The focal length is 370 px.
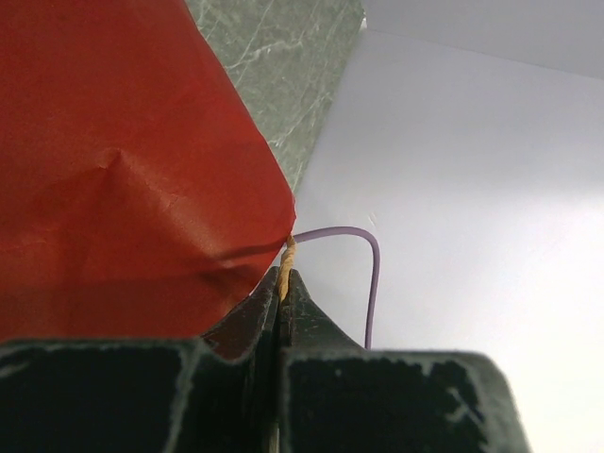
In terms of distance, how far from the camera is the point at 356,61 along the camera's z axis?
3.159 feet

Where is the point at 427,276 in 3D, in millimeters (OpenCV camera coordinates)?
(305, 115, 887)

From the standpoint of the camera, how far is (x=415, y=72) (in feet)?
2.978

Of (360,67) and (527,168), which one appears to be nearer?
(527,168)

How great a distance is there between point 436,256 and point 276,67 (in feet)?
1.824

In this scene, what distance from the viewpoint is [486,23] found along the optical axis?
741mm

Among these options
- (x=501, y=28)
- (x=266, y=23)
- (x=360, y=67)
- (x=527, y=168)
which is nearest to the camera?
(x=266, y=23)

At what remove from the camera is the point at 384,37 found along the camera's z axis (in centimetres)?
93.6

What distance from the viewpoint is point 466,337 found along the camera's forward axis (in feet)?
2.800

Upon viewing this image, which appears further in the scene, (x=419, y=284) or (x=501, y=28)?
(x=419, y=284)

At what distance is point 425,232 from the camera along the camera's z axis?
35.07 inches

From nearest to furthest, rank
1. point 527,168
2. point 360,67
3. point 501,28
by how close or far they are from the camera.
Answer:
point 501,28 < point 527,168 < point 360,67

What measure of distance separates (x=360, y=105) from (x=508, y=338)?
65.8 cm

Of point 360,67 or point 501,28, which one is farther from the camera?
point 360,67

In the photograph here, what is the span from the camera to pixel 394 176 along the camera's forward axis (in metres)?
0.921

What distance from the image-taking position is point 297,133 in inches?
32.98

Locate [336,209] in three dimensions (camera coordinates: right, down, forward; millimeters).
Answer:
(94, -50, 976)

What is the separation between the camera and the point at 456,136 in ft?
2.855

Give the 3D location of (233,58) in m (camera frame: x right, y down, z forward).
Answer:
(-0.101, -0.256, 0.553)

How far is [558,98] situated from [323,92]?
1.685ft

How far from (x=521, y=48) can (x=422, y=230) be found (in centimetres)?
44.1

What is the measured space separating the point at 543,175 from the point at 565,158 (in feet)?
0.178

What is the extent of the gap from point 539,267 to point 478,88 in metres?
0.429
